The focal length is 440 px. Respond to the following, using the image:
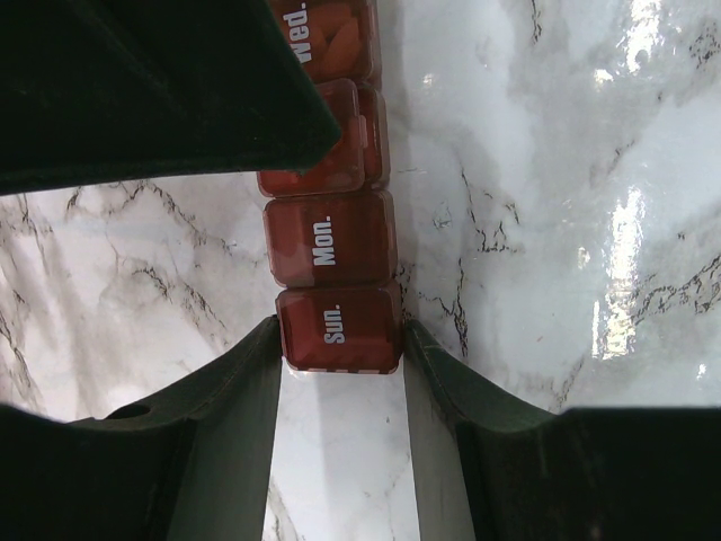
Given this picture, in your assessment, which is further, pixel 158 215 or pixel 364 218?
pixel 158 215

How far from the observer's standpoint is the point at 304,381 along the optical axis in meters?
0.174

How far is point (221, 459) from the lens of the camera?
82 mm

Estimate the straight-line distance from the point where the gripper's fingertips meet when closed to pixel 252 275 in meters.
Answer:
0.046

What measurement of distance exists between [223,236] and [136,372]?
8.3cm

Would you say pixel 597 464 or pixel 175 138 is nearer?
pixel 597 464

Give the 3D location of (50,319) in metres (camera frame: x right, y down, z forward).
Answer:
(-0.150, 0.021, 0.208)

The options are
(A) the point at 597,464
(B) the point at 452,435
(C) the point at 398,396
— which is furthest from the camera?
(C) the point at 398,396

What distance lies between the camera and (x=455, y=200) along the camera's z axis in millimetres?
141

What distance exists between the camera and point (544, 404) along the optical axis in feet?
0.487

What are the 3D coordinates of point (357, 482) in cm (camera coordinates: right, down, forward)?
(-0.2, 8.4, 17.9)

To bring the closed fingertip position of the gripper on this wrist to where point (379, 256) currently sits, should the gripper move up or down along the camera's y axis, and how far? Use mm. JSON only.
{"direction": "up", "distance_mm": 24}

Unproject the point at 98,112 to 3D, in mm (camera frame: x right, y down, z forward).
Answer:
(-43, -26, 70)

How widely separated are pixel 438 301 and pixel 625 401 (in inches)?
2.66

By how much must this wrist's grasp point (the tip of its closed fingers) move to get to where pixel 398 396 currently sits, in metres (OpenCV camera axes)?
(0.019, 0.026, 0.015)

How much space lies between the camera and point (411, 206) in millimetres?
146

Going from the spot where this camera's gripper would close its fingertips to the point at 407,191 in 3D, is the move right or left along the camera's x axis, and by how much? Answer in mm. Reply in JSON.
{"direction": "right", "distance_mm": 21}

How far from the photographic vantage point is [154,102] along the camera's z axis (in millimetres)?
75

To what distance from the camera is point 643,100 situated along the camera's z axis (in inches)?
4.72

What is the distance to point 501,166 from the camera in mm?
135

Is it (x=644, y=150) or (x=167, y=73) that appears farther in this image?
(x=644, y=150)

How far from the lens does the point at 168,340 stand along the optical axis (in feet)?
0.622

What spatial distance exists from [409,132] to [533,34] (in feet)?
0.143

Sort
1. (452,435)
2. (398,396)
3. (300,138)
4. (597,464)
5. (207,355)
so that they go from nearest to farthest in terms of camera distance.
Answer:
1. (597,464)
2. (452,435)
3. (300,138)
4. (398,396)
5. (207,355)

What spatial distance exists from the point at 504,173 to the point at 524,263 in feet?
0.095

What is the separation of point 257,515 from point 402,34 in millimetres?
141

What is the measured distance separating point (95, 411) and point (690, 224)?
255 mm
